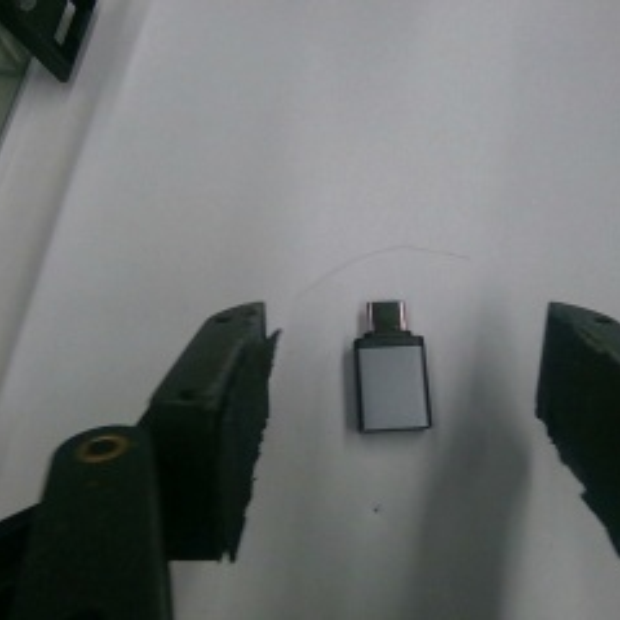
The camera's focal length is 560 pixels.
is the small dark adapter near <388, 350> over 3 centimeters wide
Return JSON.
=> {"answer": false}
